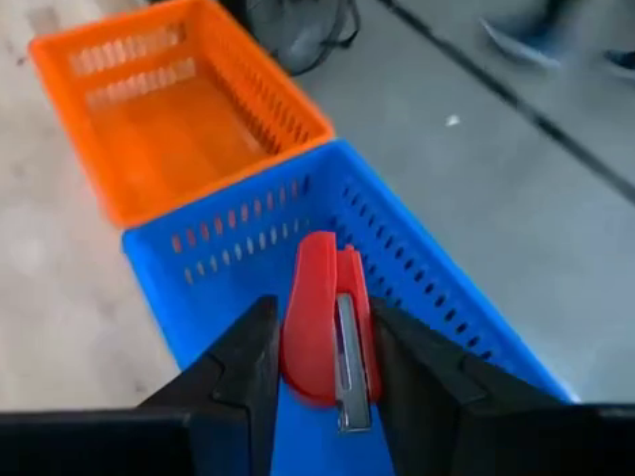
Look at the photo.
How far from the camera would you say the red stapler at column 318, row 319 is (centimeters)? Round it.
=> Approx. 10 cm.
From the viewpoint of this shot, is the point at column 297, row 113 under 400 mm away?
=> Yes.
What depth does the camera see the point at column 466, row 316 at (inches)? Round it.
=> Approx. 7 in.
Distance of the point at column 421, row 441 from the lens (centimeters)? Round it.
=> Approx. 7 cm.
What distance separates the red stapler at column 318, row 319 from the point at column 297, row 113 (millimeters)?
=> Approx. 161 mm.
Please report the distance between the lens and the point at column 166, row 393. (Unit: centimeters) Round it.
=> Approx. 6 cm.
